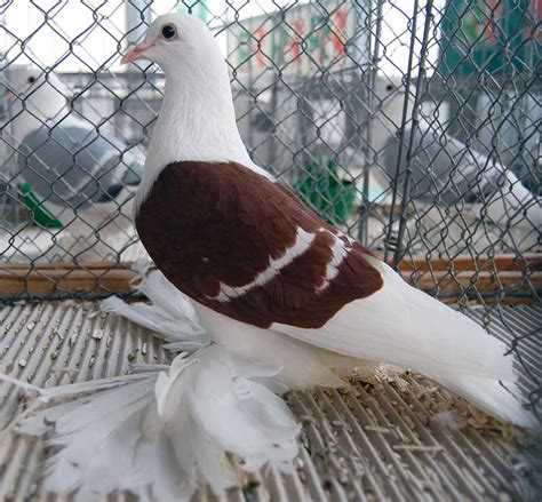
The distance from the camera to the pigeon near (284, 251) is 20.2 inches.
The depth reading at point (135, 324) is 27.1 inches.
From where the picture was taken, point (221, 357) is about 21.0 inches away.
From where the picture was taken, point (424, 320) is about 20.0 inches away.
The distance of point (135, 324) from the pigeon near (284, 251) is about 8.7 inches.
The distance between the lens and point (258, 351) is 21.3 inches.
